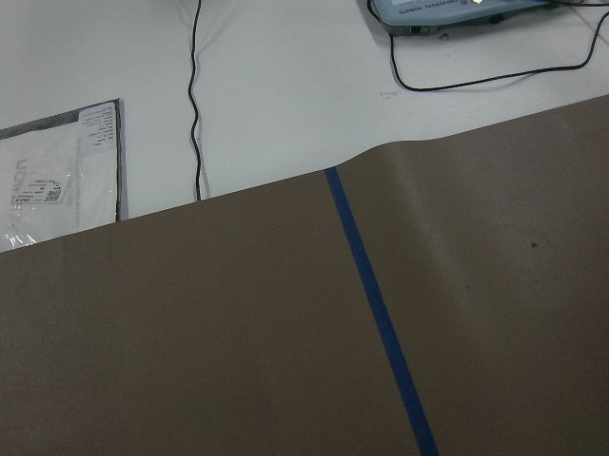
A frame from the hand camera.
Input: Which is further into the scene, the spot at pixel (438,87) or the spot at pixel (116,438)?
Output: the spot at pixel (438,87)
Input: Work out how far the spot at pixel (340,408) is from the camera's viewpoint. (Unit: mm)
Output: ~276 millimeters
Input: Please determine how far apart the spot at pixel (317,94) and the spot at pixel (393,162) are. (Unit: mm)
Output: ~250 millimeters
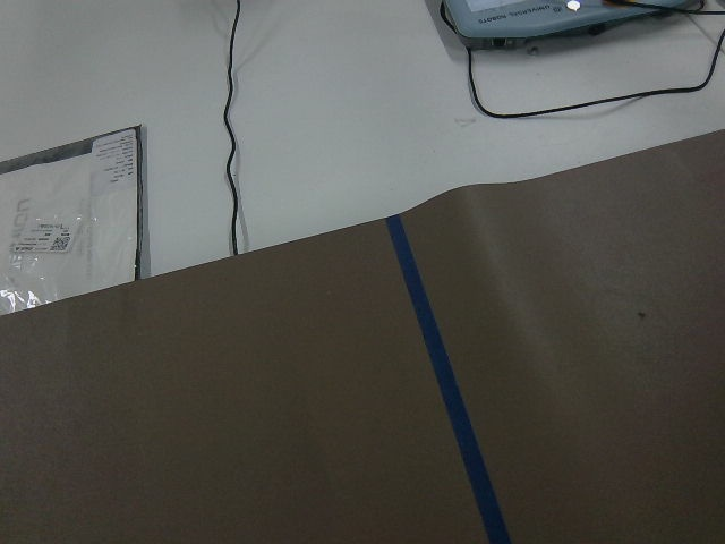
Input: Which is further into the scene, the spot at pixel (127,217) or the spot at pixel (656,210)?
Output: the spot at pixel (127,217)
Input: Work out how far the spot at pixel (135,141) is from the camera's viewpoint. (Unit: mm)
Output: ~590 millimeters
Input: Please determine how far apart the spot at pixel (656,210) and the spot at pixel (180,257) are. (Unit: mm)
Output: ~401 millimeters
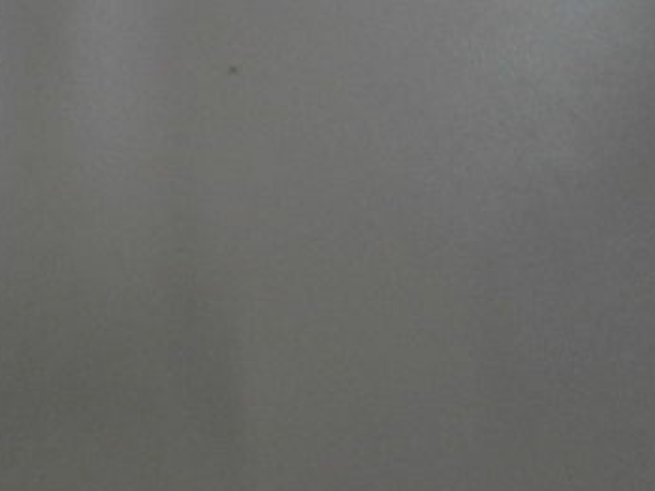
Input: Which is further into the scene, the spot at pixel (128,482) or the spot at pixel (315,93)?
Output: the spot at pixel (315,93)
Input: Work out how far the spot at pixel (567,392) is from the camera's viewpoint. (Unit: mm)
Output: ~341 millimeters
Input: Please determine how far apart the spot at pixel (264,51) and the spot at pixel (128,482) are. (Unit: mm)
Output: ~192 millimeters
